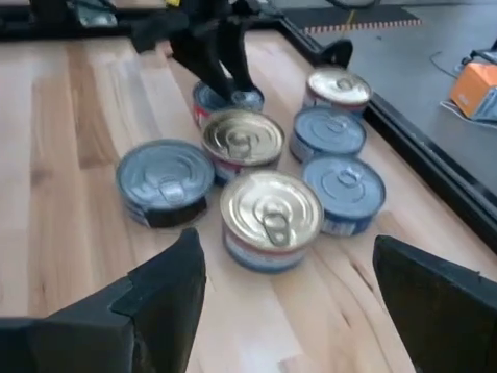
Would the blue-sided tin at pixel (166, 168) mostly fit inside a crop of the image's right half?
No
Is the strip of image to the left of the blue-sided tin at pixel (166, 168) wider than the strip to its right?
No
